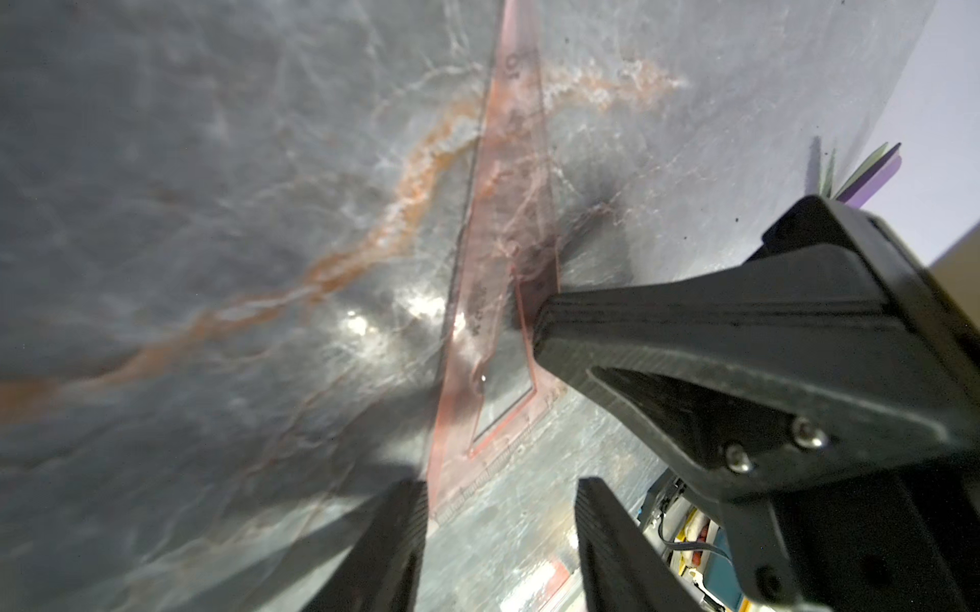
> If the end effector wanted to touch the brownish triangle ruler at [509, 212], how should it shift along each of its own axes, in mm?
4 mm right, 69 mm up, 18 mm forward.
